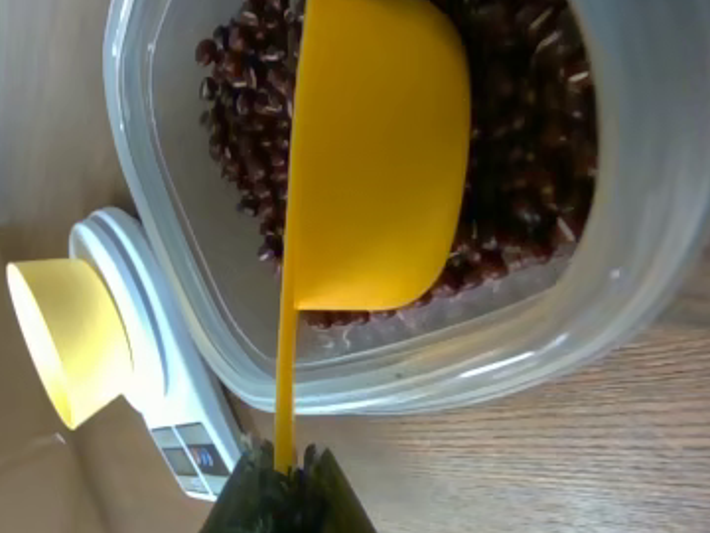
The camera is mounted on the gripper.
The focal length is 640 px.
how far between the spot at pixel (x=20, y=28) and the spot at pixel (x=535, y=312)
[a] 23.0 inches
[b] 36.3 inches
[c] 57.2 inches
a
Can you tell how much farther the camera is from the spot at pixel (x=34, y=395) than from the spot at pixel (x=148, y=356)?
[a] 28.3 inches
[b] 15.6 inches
a
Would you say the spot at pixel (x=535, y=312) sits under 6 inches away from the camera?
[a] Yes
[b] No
a
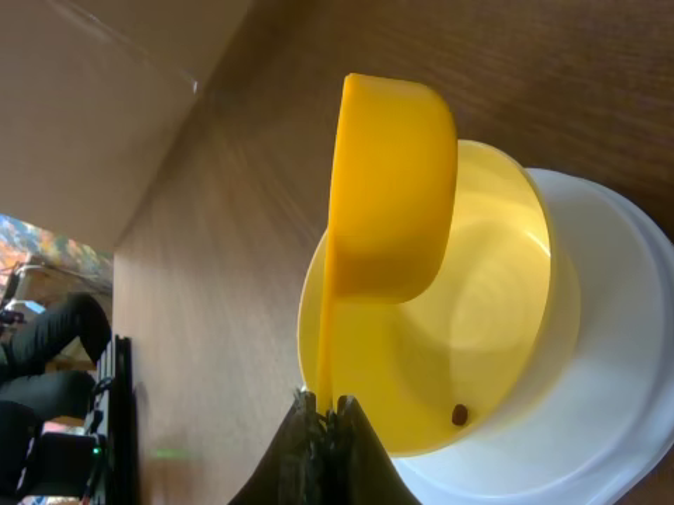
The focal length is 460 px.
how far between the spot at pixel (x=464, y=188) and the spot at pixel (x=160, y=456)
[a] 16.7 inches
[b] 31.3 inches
a
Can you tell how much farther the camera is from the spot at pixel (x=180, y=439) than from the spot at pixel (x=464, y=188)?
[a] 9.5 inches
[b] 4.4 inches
a
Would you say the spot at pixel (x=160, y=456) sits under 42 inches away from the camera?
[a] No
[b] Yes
b
